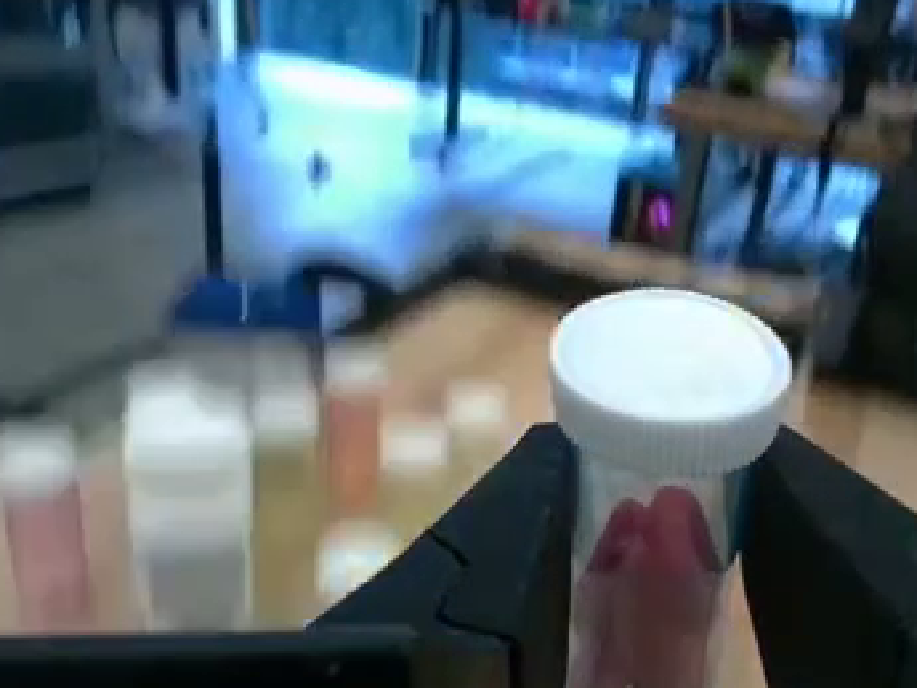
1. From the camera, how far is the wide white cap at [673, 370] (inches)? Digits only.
3.6
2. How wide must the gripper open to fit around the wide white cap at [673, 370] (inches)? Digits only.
1.0
